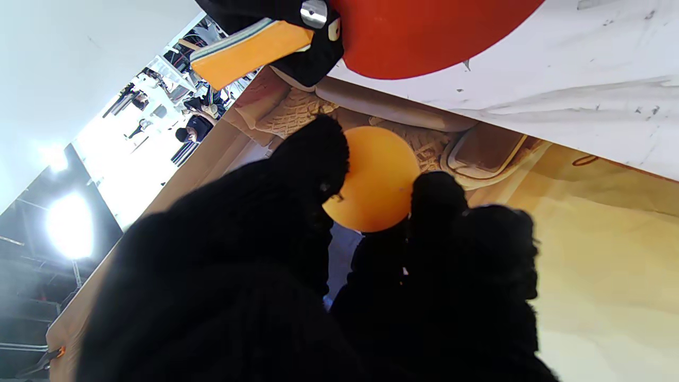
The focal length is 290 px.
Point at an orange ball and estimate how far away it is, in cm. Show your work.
Position in the image: (368, 207)
Endpoints: (360, 230), (389, 130)
Size in pixels = sqrt((389 - 360)**2 + (230 - 130)**2) = 104 px
True size ~ 4.2 cm
Depth = focal length * true size / size in pixels = 290 * 4.2 / 104 = 11.7 cm
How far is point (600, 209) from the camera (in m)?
0.413
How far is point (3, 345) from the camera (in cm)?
238.3
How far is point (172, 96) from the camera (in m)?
2.726
